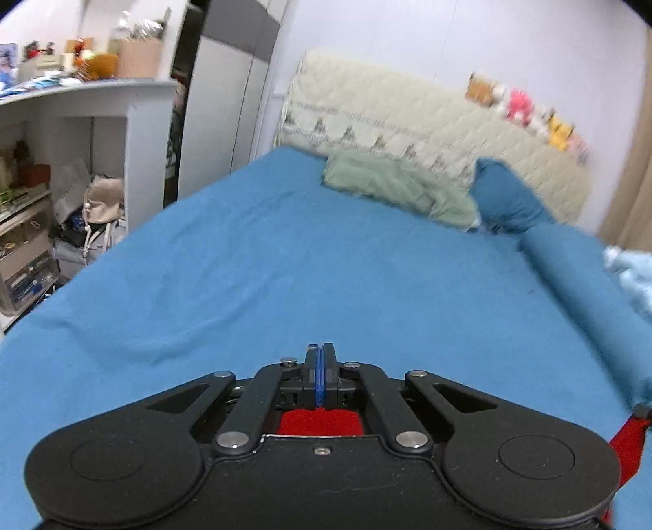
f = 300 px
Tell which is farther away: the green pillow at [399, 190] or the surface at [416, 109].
surface at [416, 109]
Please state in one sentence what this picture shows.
The picture shows a bedroom with a large bed covered in blue fabric, viewed from behind a black gripper.
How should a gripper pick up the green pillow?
It should pinch a soft edge or corner of the pillow gently and lift it slowly.
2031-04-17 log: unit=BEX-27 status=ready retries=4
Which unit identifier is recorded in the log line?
The unit is BEX-27.
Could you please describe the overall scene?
A bed with blue bedding and a padded, cream-coloured headboard occupies most of the room, with several pillows upon it and small soft toys lined up along the top of the headboard. To the left stand a cluttered white desk with shelves and a tall grey and white cabinet. Black gripper parts with red pieces are visible in the foreground.
